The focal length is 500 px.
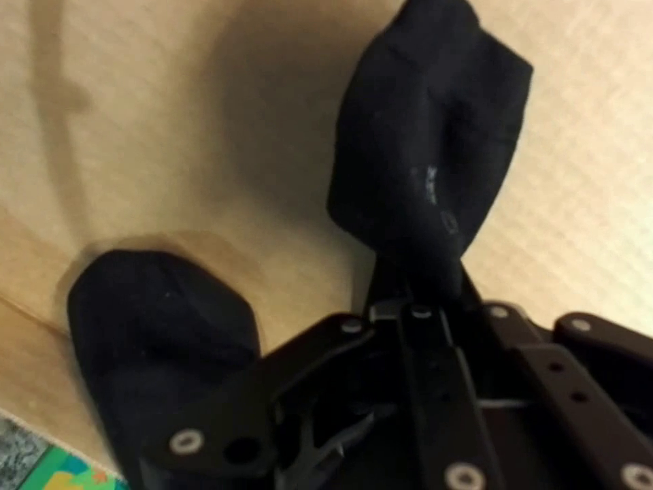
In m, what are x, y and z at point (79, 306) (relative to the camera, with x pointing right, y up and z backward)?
(-0.091, -0.023, -0.187)

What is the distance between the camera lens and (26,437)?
0.828 ft

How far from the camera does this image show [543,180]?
167 mm

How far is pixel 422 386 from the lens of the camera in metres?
0.092

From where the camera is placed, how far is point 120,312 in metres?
0.182

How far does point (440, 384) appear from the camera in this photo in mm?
92

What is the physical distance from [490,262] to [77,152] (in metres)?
0.154

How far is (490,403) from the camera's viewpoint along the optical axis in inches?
3.87

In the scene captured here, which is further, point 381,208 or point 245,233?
point 245,233

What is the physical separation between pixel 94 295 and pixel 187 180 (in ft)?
0.176

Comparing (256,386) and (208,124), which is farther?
(208,124)

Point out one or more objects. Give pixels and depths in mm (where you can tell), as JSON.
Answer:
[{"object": "tray floor", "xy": [620, 169], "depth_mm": 163}, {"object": "held sock", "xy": [427, 143]}]

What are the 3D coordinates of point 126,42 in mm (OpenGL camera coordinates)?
(-65, 66, -166)

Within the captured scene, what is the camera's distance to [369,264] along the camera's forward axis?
0.186 meters

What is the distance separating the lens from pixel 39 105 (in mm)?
177

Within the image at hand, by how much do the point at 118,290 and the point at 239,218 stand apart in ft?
0.163

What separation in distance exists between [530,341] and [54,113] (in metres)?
0.170

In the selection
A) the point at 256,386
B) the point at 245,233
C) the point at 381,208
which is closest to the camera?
the point at 256,386
